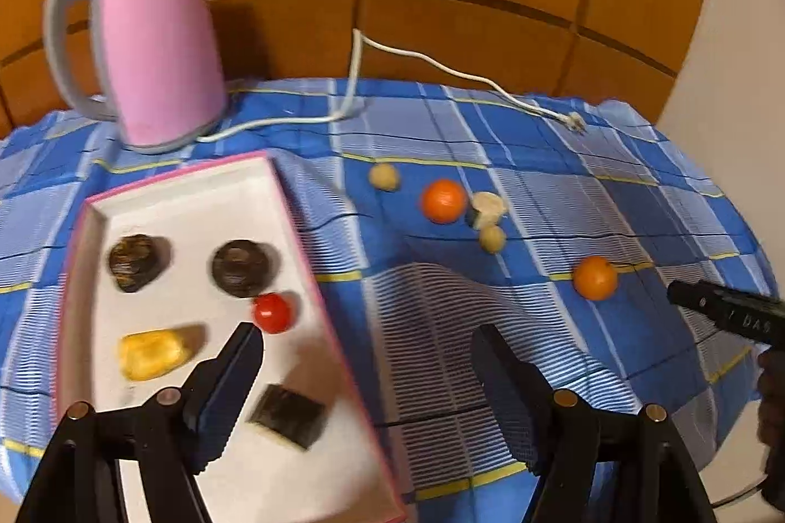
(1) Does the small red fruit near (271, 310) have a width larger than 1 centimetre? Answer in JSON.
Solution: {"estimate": true}
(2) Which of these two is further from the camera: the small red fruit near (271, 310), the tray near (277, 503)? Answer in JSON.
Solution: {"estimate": "small red fruit"}
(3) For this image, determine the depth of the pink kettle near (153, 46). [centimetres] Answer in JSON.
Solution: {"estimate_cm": 25.1}
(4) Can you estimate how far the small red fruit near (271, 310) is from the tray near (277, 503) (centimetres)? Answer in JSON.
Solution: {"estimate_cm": 11.6}
